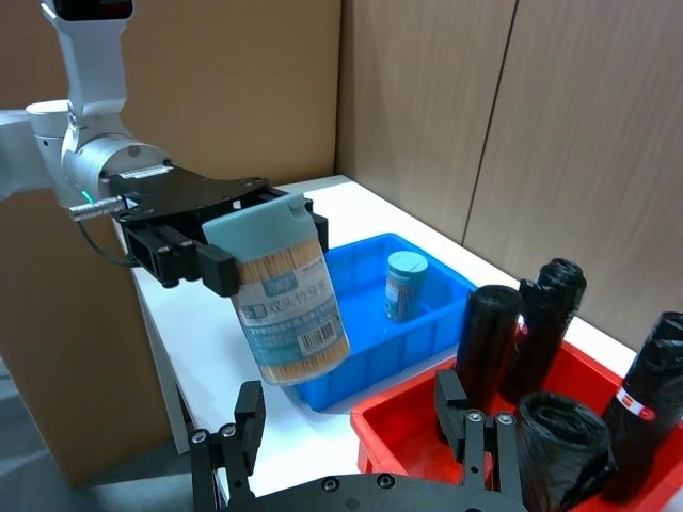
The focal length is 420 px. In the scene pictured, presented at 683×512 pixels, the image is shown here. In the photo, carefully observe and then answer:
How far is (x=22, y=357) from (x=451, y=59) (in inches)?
35.48

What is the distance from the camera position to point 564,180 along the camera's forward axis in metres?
0.546

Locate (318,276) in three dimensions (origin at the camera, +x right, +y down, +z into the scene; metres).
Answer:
(-0.009, 0.009, 0.189)

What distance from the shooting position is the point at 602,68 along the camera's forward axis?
0.475m

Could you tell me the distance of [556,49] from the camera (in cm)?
51.2

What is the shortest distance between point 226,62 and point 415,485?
78.0cm

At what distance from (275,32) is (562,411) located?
2.506ft

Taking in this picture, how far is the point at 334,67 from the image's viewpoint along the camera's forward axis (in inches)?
33.82

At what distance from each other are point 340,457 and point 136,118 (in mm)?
630

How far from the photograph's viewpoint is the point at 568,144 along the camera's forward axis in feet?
1.736

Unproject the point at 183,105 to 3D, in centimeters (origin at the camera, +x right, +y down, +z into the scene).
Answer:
(-27.5, -26.7, 73.4)

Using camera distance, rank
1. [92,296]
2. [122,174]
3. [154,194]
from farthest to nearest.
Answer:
[92,296]
[122,174]
[154,194]

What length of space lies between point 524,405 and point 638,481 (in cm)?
20.4

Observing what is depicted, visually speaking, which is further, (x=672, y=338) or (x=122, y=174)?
(x=672, y=338)

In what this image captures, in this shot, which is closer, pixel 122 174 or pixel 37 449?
pixel 122 174

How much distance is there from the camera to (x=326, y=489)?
0.380ft

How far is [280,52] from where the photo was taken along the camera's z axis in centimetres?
78.4

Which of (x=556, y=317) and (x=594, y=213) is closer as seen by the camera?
(x=556, y=317)

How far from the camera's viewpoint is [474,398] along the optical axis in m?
0.356

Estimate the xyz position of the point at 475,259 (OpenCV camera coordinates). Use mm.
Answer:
(224, 5, 692)

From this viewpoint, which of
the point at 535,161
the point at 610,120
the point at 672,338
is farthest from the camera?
the point at 535,161

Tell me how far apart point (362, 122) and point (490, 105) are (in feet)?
1.024

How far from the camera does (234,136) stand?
814 mm
